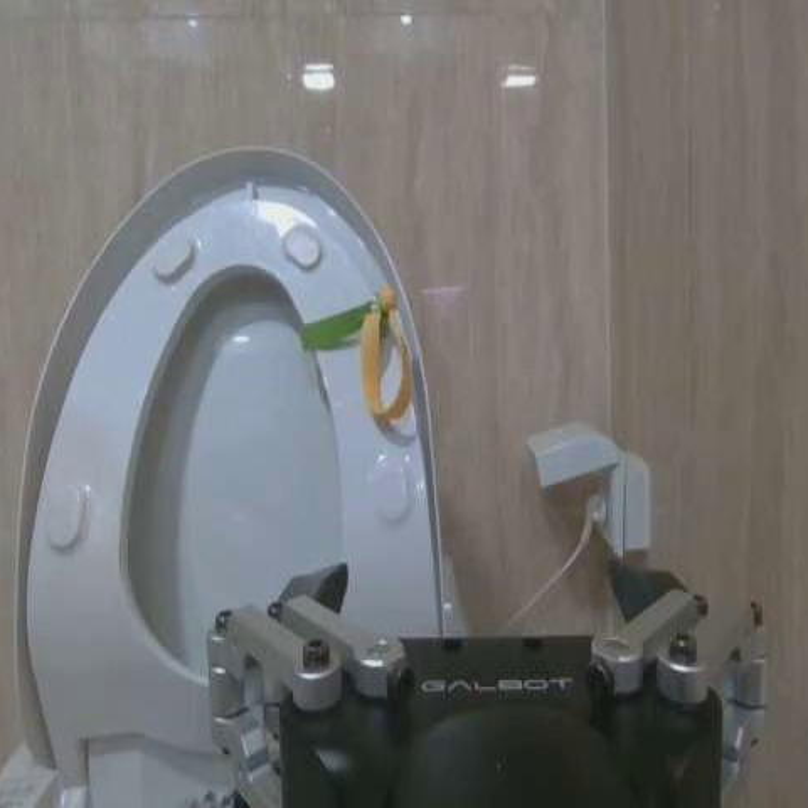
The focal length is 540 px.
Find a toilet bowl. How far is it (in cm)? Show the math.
Pixel: (209, 462)
Edges: (20, 504), (432, 446)
Span in pixels = √((432 - 20)² + (504 - 446)²) = 416 px
Physical span ≈ 40.2 cm
Distance from the camera = focal length · physical span / span in pixels = 540 · 40.2 / 416 = 52.2 cm
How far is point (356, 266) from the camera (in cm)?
55.1
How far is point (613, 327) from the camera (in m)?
0.85
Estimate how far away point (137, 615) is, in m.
0.49
